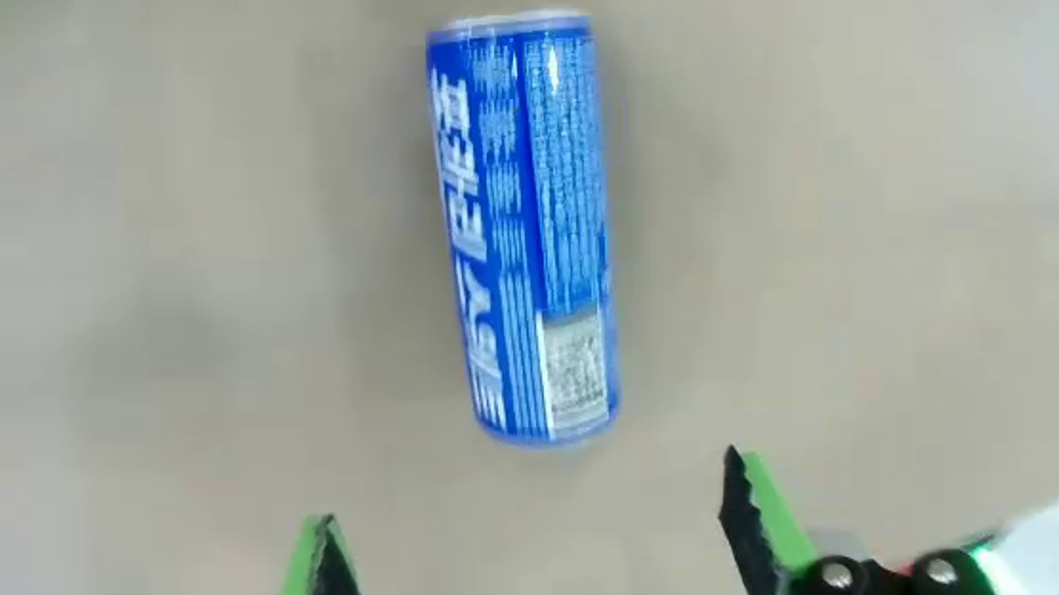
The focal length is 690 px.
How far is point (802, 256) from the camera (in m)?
0.260
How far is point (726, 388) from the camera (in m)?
0.279
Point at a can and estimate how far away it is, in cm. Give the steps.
Position in the image: (525, 227)
Endpoints: (505, 15), (554, 443)
Apparent size = sqrt((554 - 505)^2 + (443 - 15)^2) = 431 px
Physical size: about 13.3 cm
Distance from the camera = focal length * physical size / apparent size = 690 * 13.3 / 431 = 21.3 cm
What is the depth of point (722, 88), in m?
0.235
